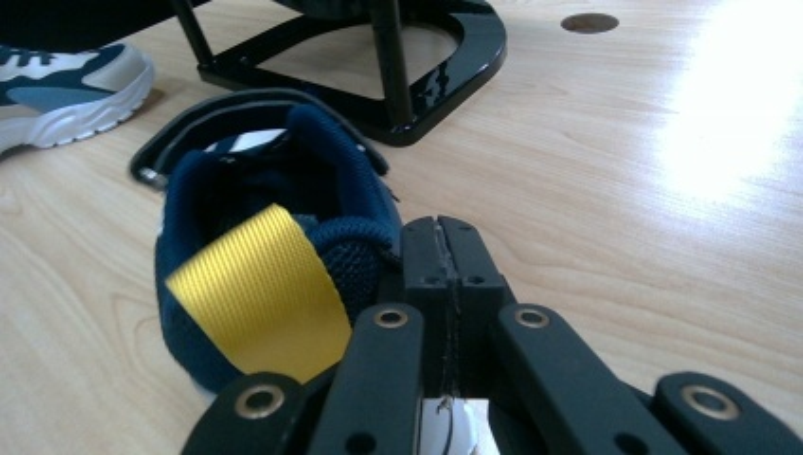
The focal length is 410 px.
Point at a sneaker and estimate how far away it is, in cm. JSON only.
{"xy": [71, 93], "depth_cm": 33.6}
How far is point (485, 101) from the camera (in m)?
0.306
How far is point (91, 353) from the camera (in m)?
0.195
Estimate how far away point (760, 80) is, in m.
0.277
